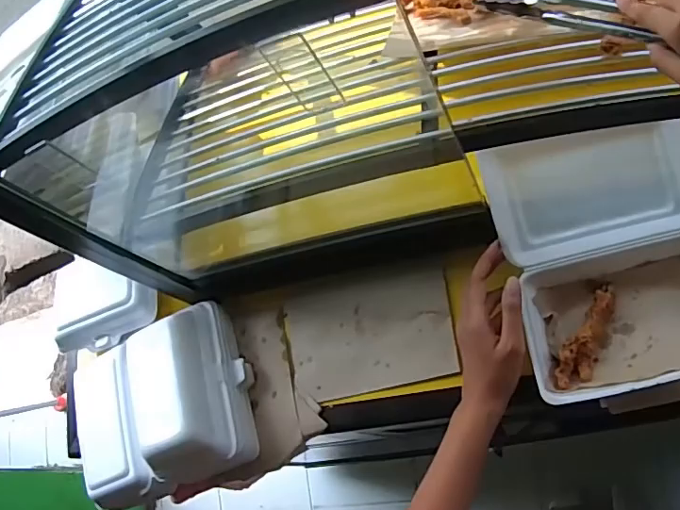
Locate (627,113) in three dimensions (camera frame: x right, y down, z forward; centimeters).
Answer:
(22.7, -12.3, 42.4)

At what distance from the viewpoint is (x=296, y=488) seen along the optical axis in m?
1.485

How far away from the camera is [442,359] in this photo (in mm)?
555

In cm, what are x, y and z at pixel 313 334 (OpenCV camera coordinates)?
(-3.0, 8.5, 62.9)

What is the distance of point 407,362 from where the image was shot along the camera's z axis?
56.9cm

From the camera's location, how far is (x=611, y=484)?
45.76 inches

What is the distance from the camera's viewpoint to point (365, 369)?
0.587 meters

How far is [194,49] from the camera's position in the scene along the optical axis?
13.78 inches

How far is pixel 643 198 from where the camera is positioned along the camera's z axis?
1.613ft

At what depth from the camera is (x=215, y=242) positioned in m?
0.681

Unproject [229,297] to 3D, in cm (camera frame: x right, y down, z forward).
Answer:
(-13.3, 4.7, 68.3)

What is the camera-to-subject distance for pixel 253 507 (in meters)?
1.516
